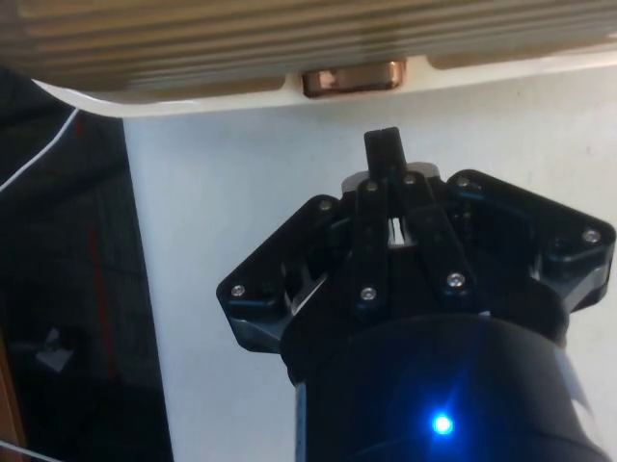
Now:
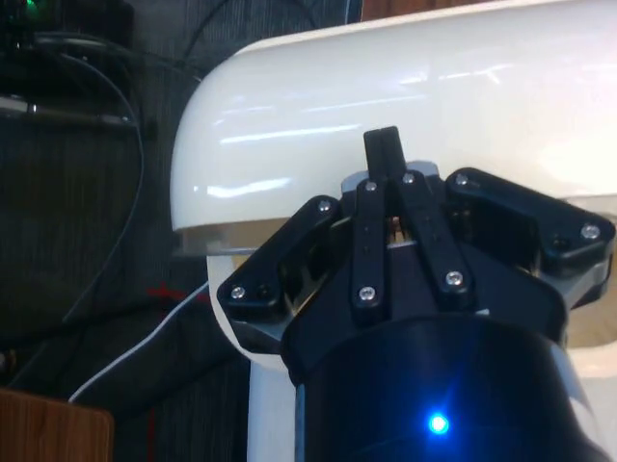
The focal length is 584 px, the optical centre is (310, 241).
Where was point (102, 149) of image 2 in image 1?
out of view
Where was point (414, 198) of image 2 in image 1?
moved
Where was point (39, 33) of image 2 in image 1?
out of view
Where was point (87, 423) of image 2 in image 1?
out of view
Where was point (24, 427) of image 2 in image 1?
out of view
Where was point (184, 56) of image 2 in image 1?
out of view
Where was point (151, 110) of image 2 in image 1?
out of view
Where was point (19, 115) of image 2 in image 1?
out of view
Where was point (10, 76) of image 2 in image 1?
out of view
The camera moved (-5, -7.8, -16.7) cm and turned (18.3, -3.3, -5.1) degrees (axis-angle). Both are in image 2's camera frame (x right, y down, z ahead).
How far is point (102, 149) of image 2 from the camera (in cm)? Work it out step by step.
In image 1: out of view, so can't triangulate
Depth ≈ 158.9 cm
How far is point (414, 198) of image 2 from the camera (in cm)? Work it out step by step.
In image 1: it moved, so can't triangulate
Depth ≈ 16.9 cm
